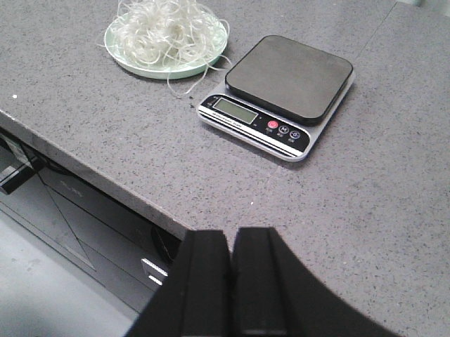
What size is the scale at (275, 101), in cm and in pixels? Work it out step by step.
Physical size ~ 14.1 cm
Edge pixels: (231, 69), (329, 117)
Size in the image = sqrt((329 - 231)**2 + (117 - 69)**2) = 109 px
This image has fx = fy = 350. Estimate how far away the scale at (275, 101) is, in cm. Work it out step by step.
Depth = focal length * physical size / size in the image = 350 * 14.1 / 109 = 45.3 cm
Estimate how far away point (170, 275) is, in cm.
8.5
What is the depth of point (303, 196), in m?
0.38
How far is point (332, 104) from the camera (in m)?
0.44
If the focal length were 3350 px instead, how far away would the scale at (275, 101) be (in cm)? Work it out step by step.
Depth = focal length * physical size / size in the image = 3350 * 14.1 / 109 = 433.3 cm
